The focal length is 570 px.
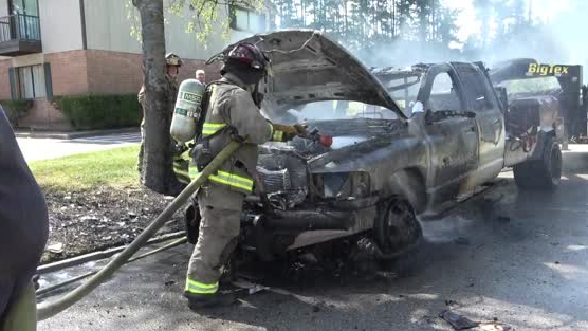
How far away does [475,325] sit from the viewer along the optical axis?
3.69 metres

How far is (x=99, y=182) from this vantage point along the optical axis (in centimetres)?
818

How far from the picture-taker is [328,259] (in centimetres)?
514

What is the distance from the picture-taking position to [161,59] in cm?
733

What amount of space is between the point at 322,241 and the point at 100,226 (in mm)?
3060

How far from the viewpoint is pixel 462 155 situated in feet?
19.8

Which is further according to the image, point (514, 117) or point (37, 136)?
point (37, 136)

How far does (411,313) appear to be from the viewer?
395cm

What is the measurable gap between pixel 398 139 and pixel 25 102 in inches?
840

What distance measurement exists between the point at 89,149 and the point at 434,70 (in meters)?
10.3

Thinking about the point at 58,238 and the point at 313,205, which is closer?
the point at 313,205

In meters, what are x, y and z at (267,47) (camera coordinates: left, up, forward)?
(0.25, 1.09, 5.24)

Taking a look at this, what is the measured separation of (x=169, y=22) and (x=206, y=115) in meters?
20.0

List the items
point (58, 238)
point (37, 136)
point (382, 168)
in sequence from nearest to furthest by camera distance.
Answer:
point (382, 168), point (58, 238), point (37, 136)

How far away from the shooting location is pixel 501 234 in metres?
6.06

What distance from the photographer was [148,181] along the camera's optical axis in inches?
297

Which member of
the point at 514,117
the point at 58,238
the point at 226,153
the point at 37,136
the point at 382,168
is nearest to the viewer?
the point at 226,153

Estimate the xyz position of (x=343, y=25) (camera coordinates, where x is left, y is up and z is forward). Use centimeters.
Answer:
(-197, 557, 2273)

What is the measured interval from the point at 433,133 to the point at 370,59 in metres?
9.35

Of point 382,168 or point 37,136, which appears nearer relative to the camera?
point 382,168

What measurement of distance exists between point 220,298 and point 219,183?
0.87 metres

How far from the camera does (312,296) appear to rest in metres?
4.38

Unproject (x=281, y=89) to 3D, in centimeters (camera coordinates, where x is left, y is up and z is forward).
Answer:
(13, 81, 609)
